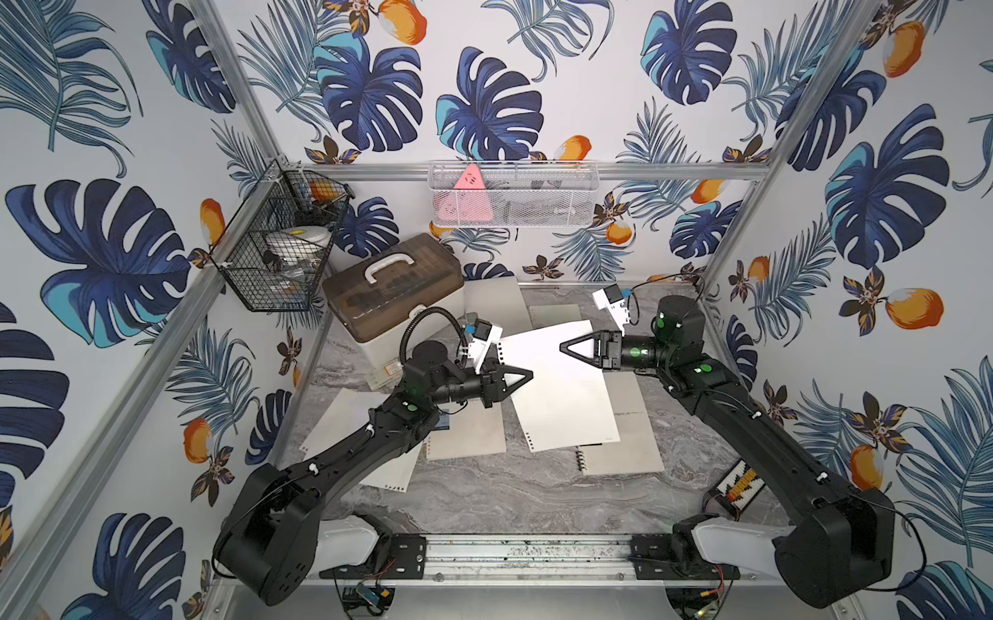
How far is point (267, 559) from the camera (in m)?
0.414
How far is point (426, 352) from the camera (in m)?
0.621
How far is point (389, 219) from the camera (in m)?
1.097
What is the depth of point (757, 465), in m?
0.487
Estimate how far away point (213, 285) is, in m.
0.701
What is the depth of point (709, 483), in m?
0.852
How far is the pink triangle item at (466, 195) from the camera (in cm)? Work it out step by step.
Edges: (466, 168), (466, 222)
Actual size ≈ 12.3 cm
Size in the image = 222 − 168 = 54 px
Focal length ≈ 390 px
Depth = focal length × actual size / size in the image = 390 × 12.3 / 54 = 88.8 cm
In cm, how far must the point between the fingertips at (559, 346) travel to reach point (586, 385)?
8.3
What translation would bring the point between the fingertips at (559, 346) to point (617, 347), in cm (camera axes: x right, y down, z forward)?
8.3, -0.2, -6.7
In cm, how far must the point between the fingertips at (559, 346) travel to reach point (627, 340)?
11.6
